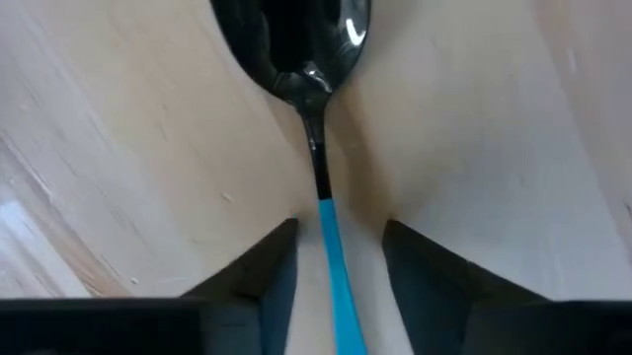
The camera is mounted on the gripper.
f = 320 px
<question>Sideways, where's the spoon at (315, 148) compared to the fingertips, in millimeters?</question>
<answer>11 millimeters left.</answer>
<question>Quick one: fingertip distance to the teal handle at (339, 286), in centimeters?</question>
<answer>1.7 centimeters.</answer>
